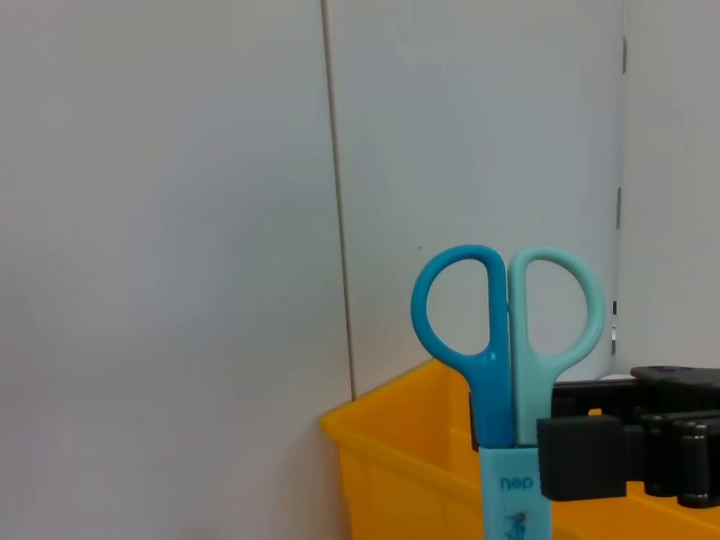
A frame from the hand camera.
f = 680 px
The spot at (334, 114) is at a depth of 42.0 cm.
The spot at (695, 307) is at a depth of 70.1 cm.
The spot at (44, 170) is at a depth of 30.4 cm.
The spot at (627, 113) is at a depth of 69.5 cm.
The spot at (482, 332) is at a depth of 57.8 cm.
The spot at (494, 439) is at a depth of 25.0 cm.
